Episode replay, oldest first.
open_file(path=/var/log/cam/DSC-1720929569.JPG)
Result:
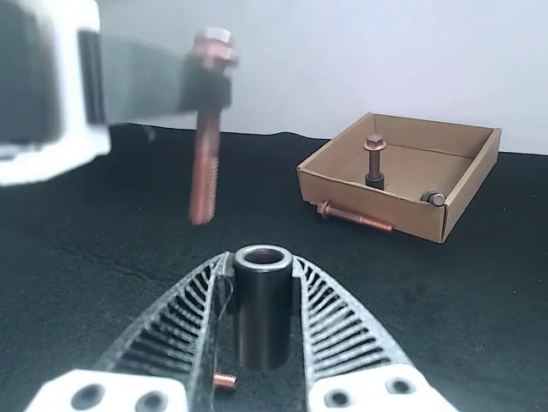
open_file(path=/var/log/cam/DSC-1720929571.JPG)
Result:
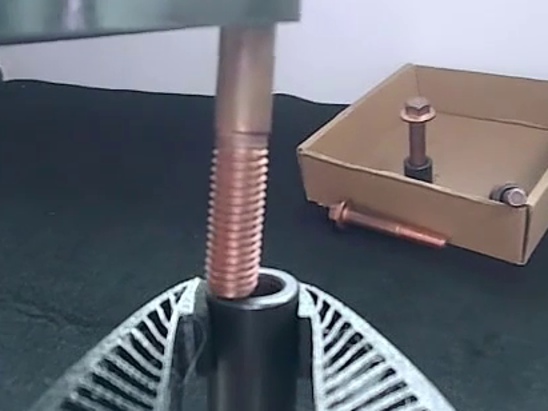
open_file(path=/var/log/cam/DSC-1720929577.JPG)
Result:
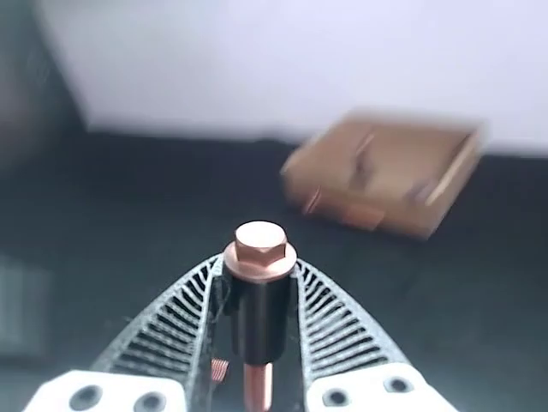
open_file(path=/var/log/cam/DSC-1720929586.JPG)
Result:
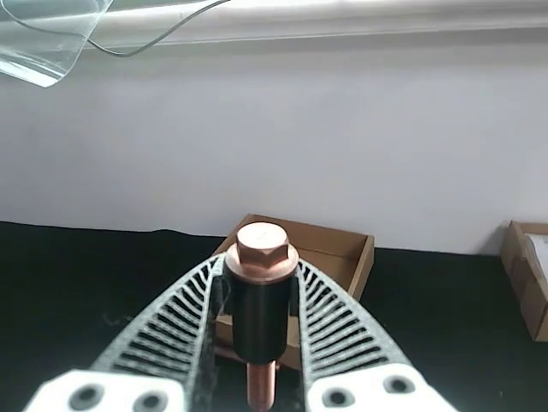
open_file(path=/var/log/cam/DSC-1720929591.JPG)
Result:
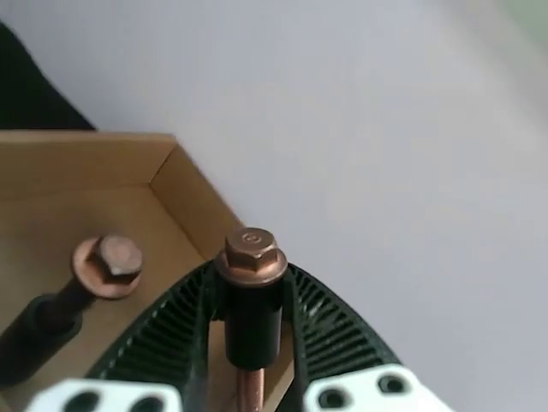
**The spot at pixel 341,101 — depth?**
approx. 12.3 inches

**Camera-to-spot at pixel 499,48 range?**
approx. 10.9 inches

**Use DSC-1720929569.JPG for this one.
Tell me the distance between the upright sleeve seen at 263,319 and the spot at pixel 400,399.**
approx. 2.3 inches

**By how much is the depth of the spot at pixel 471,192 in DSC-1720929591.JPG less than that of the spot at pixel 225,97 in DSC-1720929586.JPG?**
7.7 inches

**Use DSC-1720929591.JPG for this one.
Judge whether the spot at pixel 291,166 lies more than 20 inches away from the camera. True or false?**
false

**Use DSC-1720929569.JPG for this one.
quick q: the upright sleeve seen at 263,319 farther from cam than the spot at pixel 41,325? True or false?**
false

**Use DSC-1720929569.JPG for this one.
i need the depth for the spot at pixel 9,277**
approx. 15.9 inches

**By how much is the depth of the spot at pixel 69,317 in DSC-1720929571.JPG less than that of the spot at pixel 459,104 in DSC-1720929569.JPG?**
4.9 inches

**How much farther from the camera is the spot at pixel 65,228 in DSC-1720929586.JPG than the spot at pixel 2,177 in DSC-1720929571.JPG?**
3.5 inches

